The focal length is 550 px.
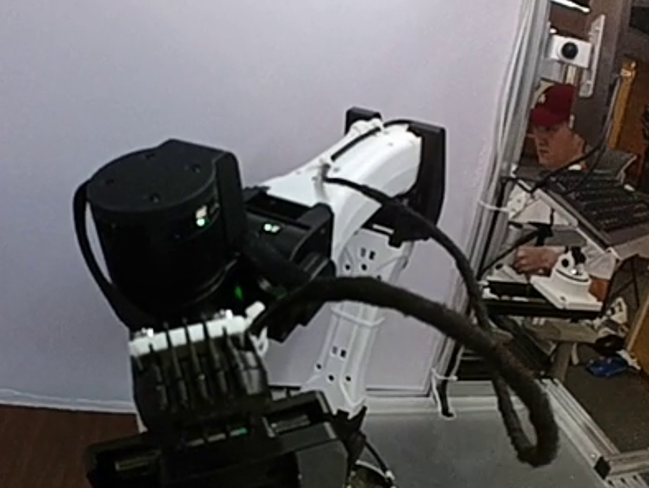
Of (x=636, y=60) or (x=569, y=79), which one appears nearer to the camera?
(x=569, y=79)

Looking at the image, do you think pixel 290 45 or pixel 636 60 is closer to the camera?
pixel 290 45

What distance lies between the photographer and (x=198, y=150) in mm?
246

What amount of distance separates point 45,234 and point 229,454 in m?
0.589

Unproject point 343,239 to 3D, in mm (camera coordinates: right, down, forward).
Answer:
(13, -3, 384)

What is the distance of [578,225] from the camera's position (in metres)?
0.671

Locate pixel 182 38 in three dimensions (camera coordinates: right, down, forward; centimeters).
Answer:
(-16.5, -24.8, 61.9)

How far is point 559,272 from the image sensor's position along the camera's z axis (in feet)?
4.492

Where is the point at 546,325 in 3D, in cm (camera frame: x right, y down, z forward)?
(57.9, 20.1, 135.5)

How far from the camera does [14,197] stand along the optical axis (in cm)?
63.5

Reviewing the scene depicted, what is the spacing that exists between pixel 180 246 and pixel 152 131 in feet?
1.565

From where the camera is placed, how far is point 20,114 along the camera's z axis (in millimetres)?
603

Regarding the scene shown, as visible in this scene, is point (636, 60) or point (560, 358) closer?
point (560, 358)

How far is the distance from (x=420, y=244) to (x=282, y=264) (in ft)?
1.709

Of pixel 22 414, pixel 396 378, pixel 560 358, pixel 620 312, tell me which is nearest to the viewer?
pixel 22 414

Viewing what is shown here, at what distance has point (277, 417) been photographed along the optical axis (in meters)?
0.206

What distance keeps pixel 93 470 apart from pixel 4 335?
0.635m

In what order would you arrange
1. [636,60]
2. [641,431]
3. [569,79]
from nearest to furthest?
[569,79] → [641,431] → [636,60]

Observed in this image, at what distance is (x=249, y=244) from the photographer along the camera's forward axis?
0.907 ft

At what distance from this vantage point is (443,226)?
0.781 m

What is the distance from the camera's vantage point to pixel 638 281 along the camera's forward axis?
11.673 ft

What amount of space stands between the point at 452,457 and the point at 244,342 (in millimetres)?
688

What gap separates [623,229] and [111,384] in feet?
2.553
